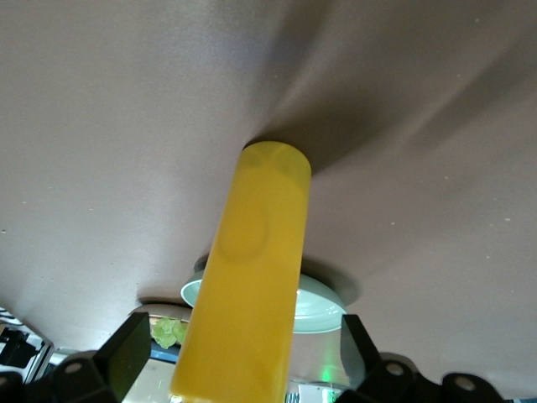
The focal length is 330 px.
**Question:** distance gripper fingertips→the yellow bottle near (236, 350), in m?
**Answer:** Around 0.040 m

